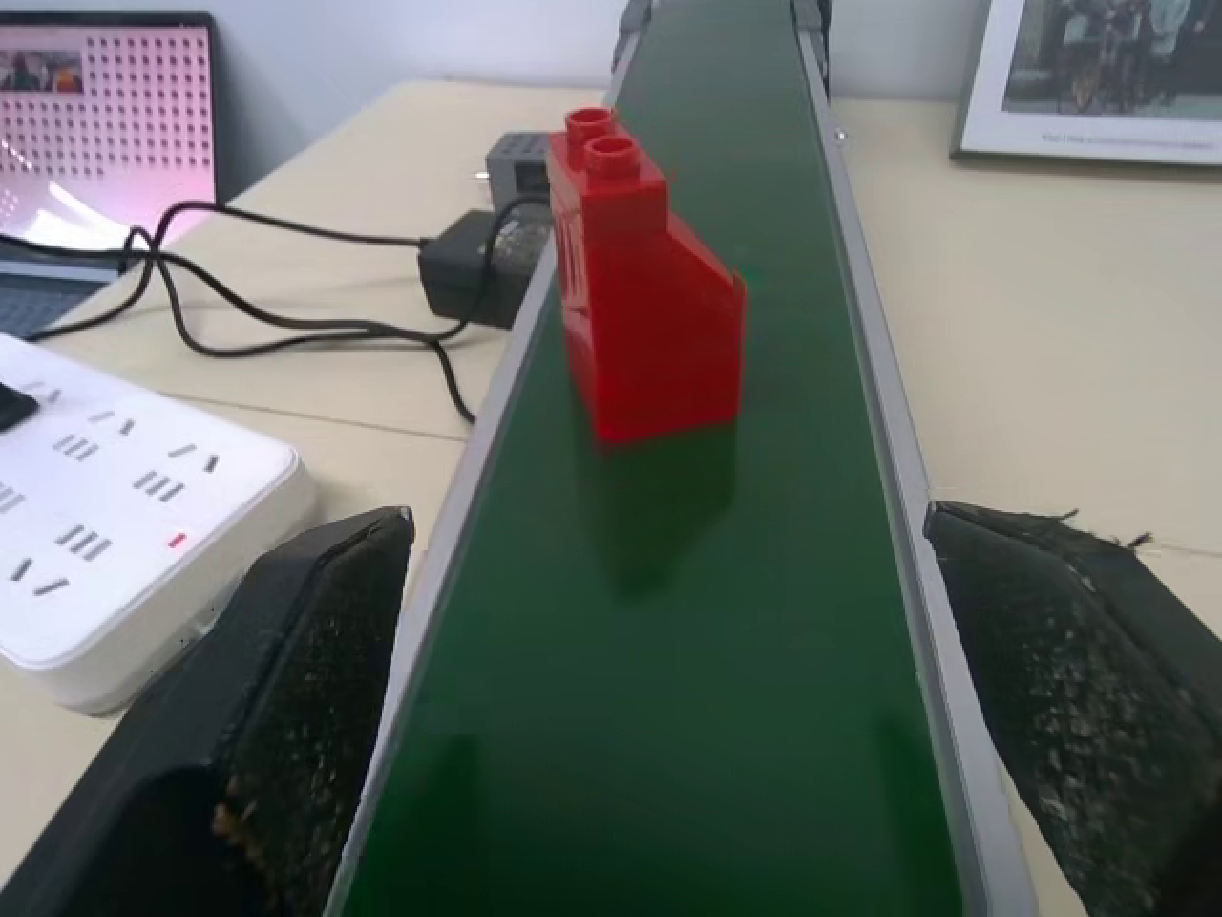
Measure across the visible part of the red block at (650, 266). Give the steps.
True size ≈ 6.0 cm
Edge pixels: (638, 146), (668, 435)
Size in pixels = sqrt((668 - 638)^2 + (435 - 146)^2) = 291 px
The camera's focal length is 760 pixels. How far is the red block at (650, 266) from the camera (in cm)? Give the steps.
Distance from the camera = focal length * true size / size in pixels = 760 * 6.0 / 291 = 15.7 cm
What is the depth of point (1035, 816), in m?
0.08
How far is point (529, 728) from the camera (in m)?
0.12
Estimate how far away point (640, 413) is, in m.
0.16
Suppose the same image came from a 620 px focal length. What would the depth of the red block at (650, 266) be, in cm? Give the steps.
Distance from the camera = focal length * true size / size in pixels = 620 * 6.0 / 291 = 12.8 cm
